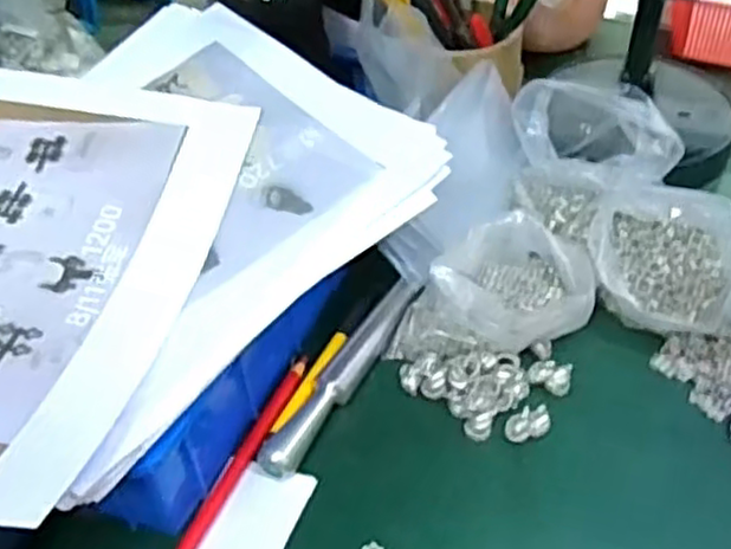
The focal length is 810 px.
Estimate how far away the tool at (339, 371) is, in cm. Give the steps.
Edge pixels: (410, 282), (267, 474)
Actual span across the line of sight ~ 14.6 cm
Apparent span = sqrt((410 - 267)**2 + (474 - 282)**2) = 239 px
Distance from the camera = focal length * actual span / apparent span = 810 * 14.6 / 239 = 49.5 cm
